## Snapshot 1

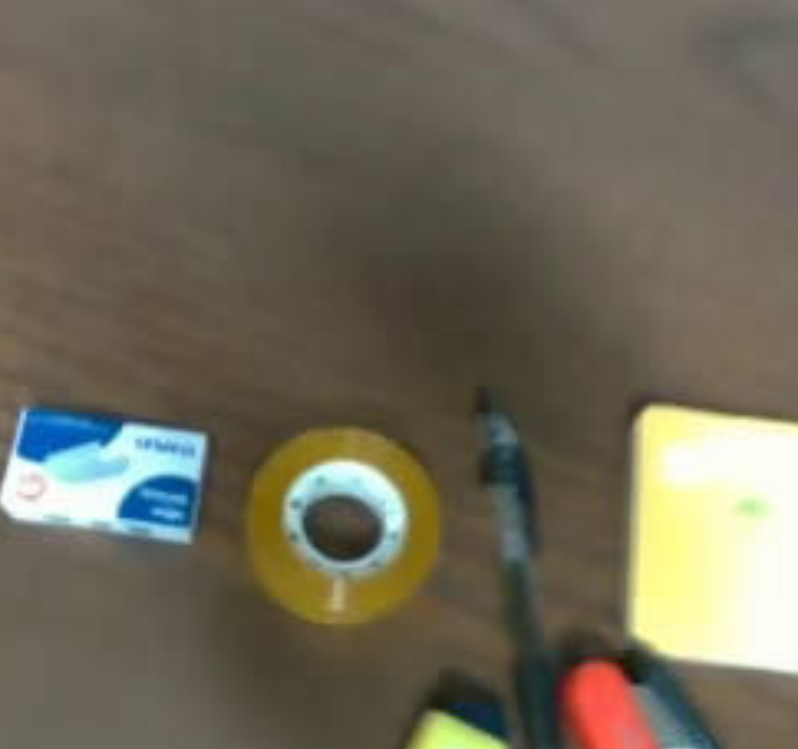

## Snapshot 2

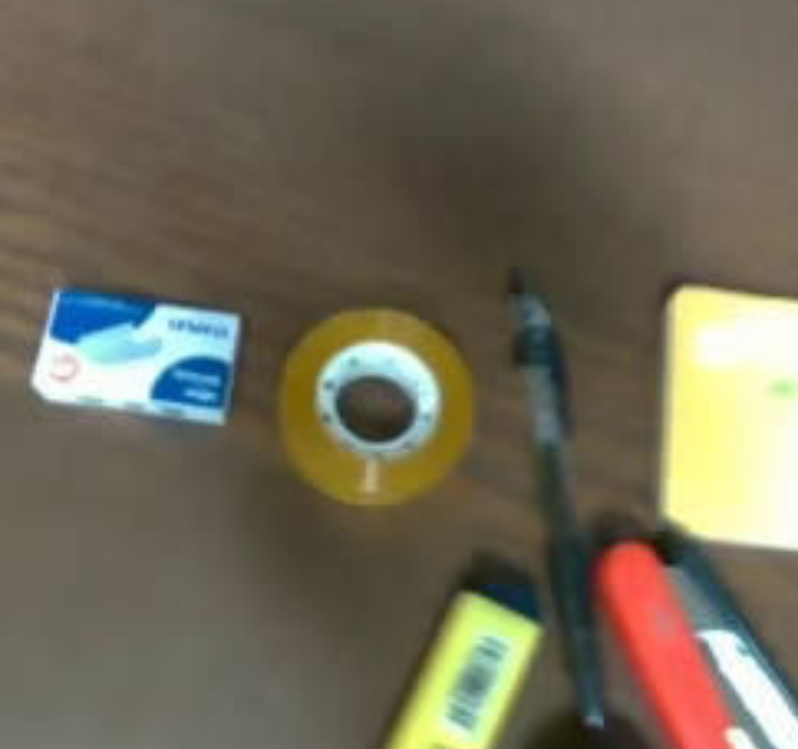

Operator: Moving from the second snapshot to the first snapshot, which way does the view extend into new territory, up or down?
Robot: up
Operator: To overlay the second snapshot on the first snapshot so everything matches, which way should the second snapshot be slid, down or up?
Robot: down
